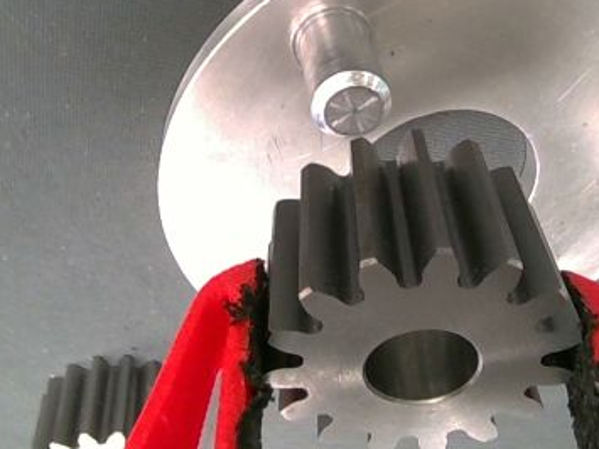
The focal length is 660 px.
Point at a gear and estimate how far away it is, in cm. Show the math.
Location: (422, 302)
Edges: (272, 292), (566, 292)
Size in pixels = 566 - 272 = 294 px
Actual size: about 3.6 cm
Depth = focal length * actual size / size in pixels = 660 * 3.6 / 294 = 8.1 cm
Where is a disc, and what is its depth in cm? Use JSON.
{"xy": [508, 16], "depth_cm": 13.8}
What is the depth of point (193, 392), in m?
0.070
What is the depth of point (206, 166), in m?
0.147
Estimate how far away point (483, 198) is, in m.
0.084
